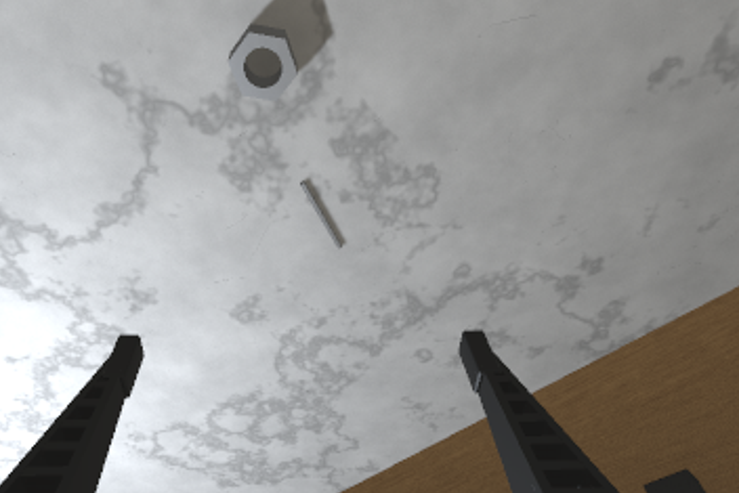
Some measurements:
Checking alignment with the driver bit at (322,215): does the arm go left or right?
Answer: Right
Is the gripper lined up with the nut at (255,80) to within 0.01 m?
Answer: No
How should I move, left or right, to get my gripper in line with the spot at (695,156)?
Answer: Right
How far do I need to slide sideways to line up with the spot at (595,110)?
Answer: Right 0.212 m
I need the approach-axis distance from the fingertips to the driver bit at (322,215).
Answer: About 0.274 m
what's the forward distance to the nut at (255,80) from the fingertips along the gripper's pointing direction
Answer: About 0.255 m
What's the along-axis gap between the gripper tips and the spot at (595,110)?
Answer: About 0.272 m
